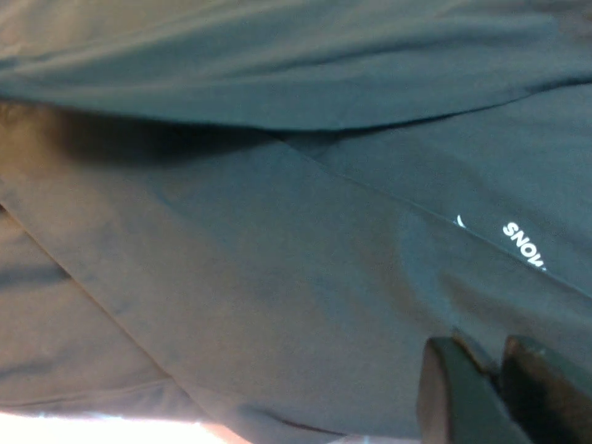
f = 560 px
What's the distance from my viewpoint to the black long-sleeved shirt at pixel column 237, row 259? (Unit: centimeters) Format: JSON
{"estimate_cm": 36.9}
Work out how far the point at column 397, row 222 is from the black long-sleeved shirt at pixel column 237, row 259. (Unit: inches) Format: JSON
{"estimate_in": 4.3}
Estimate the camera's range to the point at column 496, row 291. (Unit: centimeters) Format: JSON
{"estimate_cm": 34.6}
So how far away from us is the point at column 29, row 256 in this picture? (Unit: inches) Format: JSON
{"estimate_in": 15.1}
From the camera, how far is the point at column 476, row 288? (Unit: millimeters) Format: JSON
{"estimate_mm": 348}
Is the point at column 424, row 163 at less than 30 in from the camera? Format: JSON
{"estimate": true}
